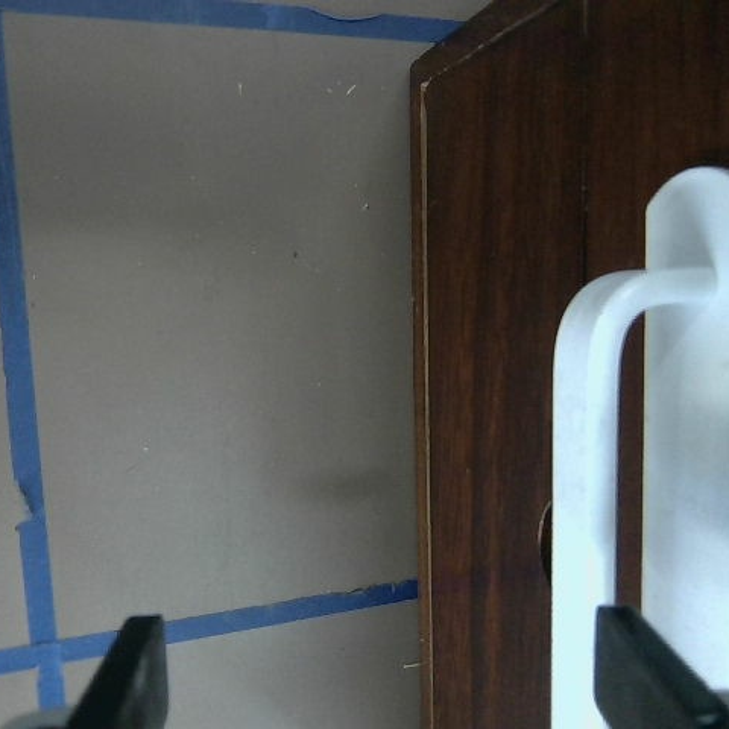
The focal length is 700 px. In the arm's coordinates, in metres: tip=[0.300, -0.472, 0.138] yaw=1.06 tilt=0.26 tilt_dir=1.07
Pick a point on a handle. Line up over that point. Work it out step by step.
Handle: at (662, 457)
Where the gripper would land: (265, 476)
Offset right in the image ≈ 0.063 m
Offset up in the image ≈ 0.037 m
Image right, in the arm's axes = (cos(yaw), sin(yaw)) = (cos(1.06), sin(1.06)) = (0.489, 0.872)
Image up, in the arm's axes = (-sin(yaw), cos(yaw)) = (-0.872, 0.489)
Move = offset right × image right + offset up × image up = 0.063 × (0.489, 0.872) + 0.037 × (-0.872, 0.489) = (-0.001, 0.073) m
Goal = tip + move = (0.300, -0.472) + (-0.001, 0.073) = (0.299, -0.399) m
Length of the move = √((-0.001)² + 0.073²) = 0.073 m
Lined up before moving (within 0.02 m)? 0.073 ≥ 0.02, so no
